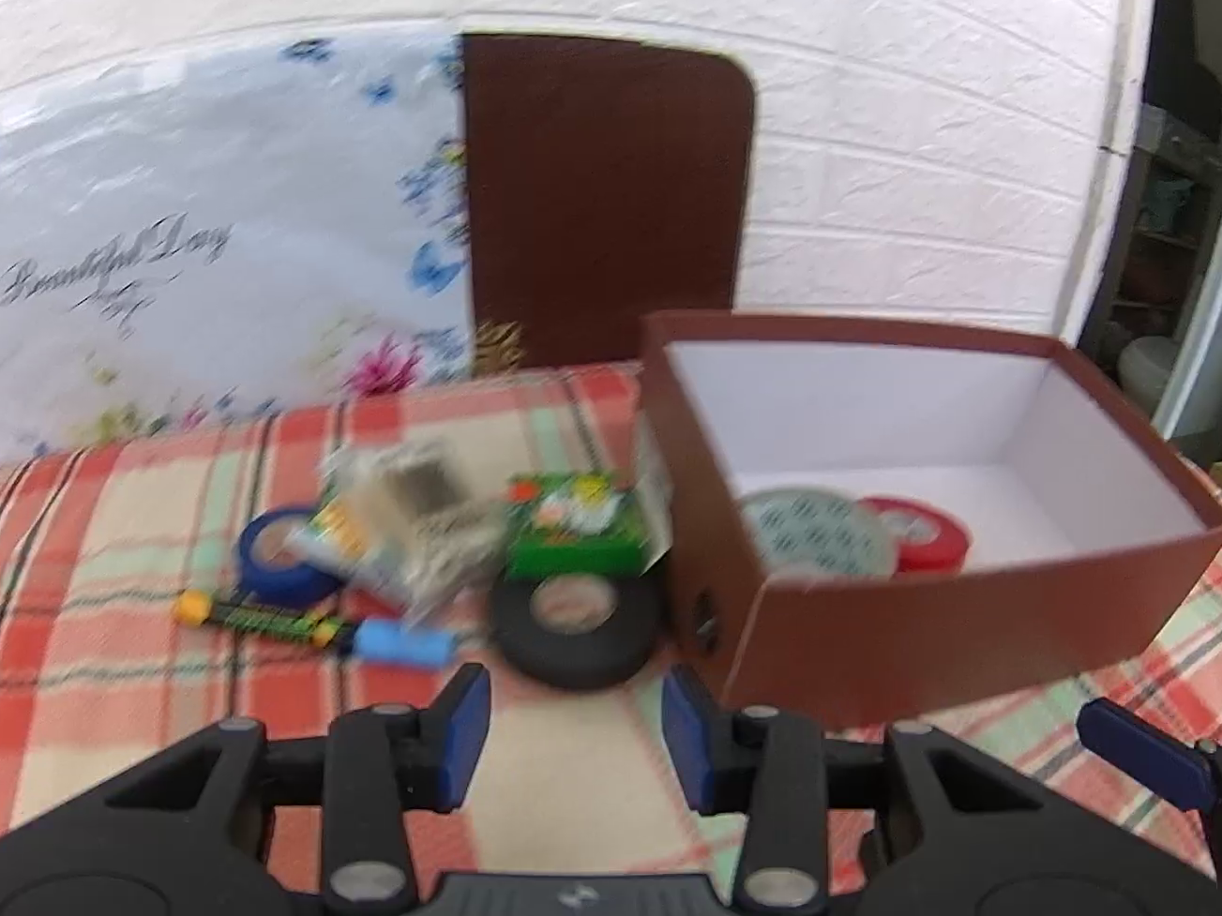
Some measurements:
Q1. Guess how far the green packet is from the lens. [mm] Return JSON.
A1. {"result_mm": 315}

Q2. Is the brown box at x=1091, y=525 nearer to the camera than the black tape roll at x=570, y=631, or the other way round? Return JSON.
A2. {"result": "black tape roll"}

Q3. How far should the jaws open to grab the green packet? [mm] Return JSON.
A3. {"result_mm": 62}

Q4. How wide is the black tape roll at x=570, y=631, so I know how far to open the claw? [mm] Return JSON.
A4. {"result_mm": 71}

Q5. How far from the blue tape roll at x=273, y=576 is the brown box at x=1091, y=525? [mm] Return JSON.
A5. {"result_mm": 454}

